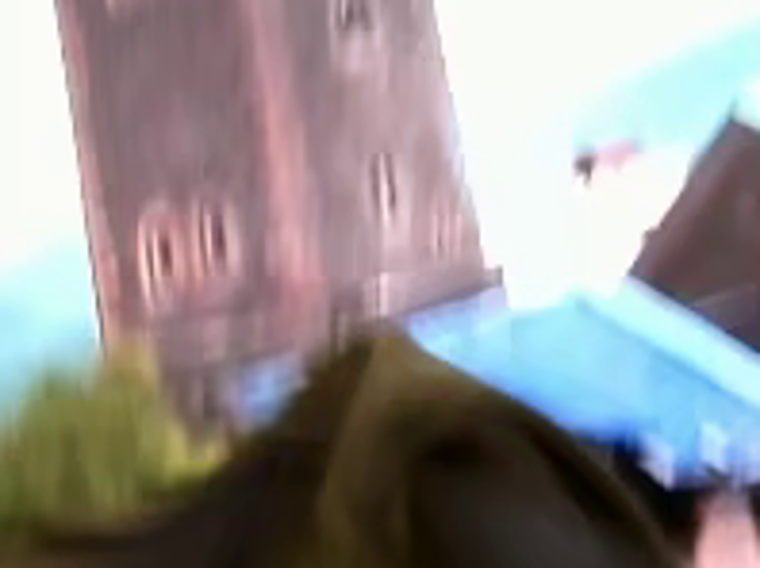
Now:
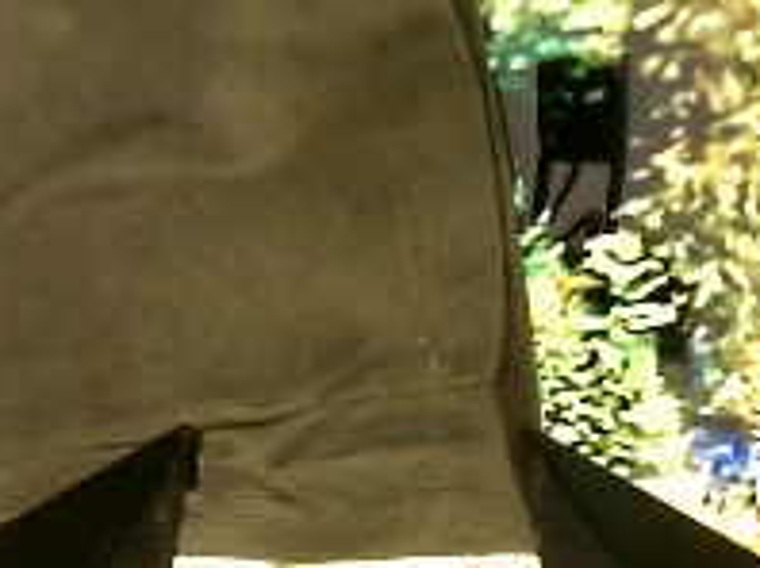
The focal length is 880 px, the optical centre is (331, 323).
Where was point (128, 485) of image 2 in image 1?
on the gripper
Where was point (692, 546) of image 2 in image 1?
on the gripper
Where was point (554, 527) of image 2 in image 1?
on the gripper
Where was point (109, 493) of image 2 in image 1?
on the gripper
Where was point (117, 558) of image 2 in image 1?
on the gripper
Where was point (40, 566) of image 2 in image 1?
on the gripper
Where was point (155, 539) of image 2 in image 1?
on the gripper
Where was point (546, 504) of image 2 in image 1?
on the gripper
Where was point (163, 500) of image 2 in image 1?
on the gripper
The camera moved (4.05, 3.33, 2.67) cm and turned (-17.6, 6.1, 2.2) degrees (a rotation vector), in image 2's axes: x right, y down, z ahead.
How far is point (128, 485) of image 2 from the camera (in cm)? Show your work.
In image 1: it moves with the camera, so can't triangulate
Depth by eye ≈ 13.5 cm
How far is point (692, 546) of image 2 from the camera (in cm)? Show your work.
In image 1: it moves with the camera, so can't triangulate
Depth by eye ≈ 11.5 cm
